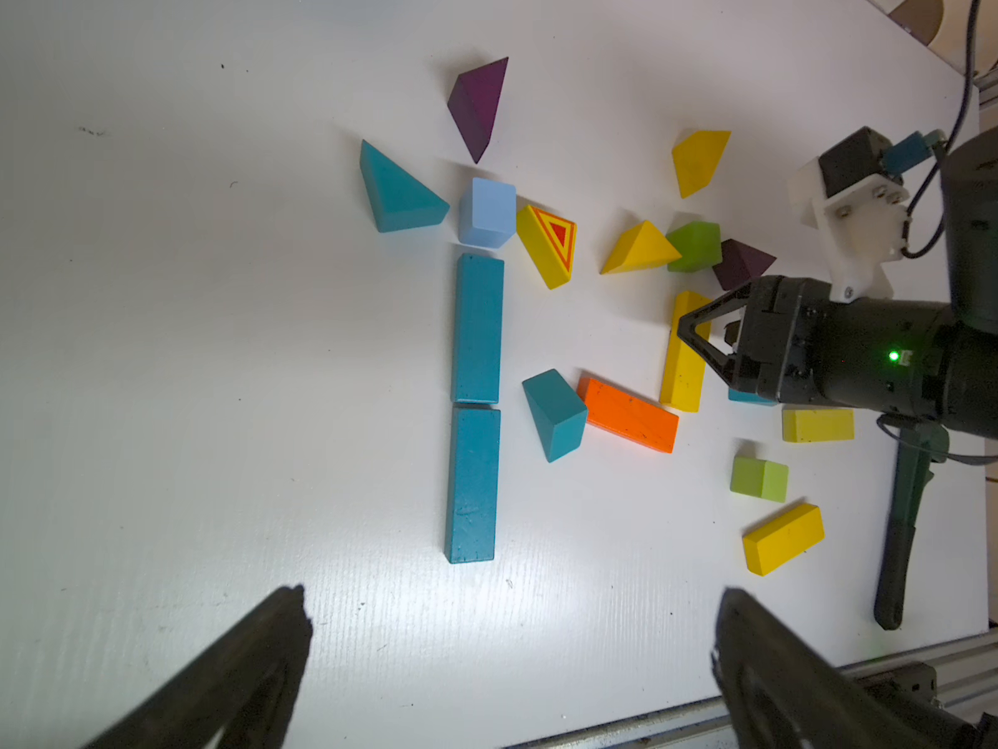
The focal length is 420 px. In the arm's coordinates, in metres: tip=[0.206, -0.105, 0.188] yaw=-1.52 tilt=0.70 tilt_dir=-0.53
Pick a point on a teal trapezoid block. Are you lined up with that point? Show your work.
Teal trapezoid block: at (553, 413)
Spot straight below the gripper: (391, 489)
Gap right in the image: about 0.101 m
Gap up in the image: about 0.044 m
Image right, in the arm's axes = (cos(yaw), sin(yaw)) = (cos(-1.52), sin(-1.52)) = (0.051, -0.999)
Image up, in the arm's axes = (-sin(yaw), cos(yaw)) = (0.999, 0.051)
Move = gap right * image right + gap up * image up = 0.101 * (0.051, -0.999) + 0.044 * (0.999, 0.051) = (0.049, -0.099) m
Goal = tip + move = (0.206, -0.105) + (0.049, -0.099) = (0.255, -0.204) m
Distance to move = sqrt(0.049^2 + (-0.099)^2) = 0.110 m
Lined up (within 0.02 m)? 0.110 >= 0.02, so no
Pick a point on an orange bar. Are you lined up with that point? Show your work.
Orange bar: at (629, 413)
Spot straight below the gripper: (391, 489)
Gap right in the image: about 0.169 m
Gap up in the image: about 0.043 m
Image right, in the arm's axes = (cos(yaw), sin(yaw)) = (cos(-1.52), sin(-1.52)) = (0.051, -0.999)
Image up, in the arm's axes = (-sin(yaw), cos(yaw)) = (0.999, 0.051)
Move = gap right * image right + gap up * image up = 0.169 * (0.051, -0.999) + 0.043 * (0.999, 0.051) = (0.052, -0.167) m
Goal = tip + move = (0.206, -0.105) + (0.052, -0.167) = (0.258, -0.272) m
Distance to move = sqrt(0.052^2 + (-0.167)^2) = 0.175 m
Lined up (within 0.02 m)? 0.175 >= 0.02, so no
